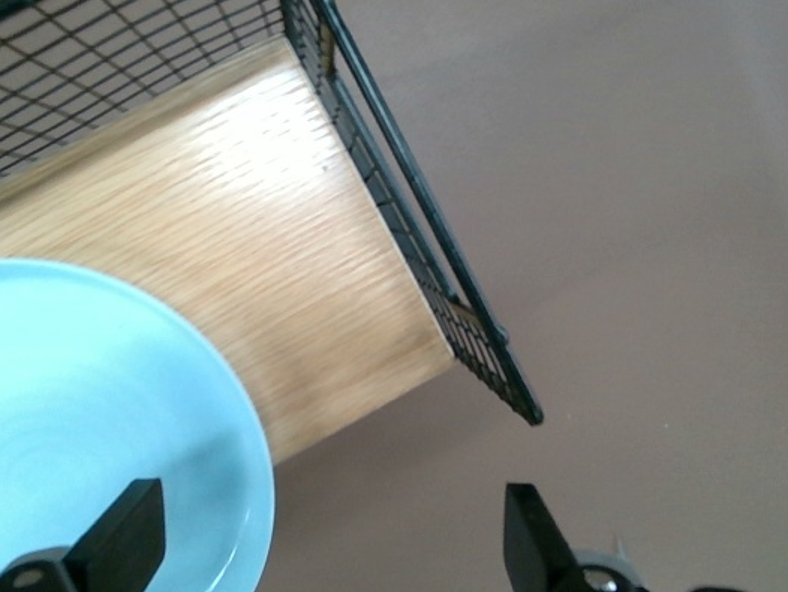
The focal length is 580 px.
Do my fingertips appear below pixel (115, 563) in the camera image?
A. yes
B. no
B
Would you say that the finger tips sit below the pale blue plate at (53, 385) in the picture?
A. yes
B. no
A
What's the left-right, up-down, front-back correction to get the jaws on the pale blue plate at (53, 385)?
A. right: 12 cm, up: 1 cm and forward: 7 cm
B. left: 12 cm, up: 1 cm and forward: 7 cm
B
